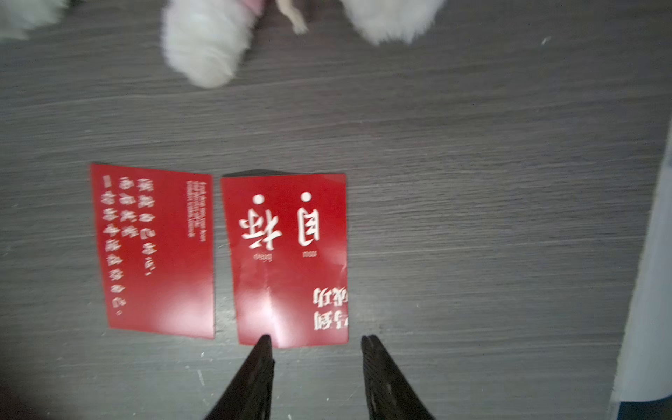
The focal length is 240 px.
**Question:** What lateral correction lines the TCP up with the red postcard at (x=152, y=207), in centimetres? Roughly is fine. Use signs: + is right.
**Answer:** -14

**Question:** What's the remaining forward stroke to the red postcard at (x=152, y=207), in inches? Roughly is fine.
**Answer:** 4

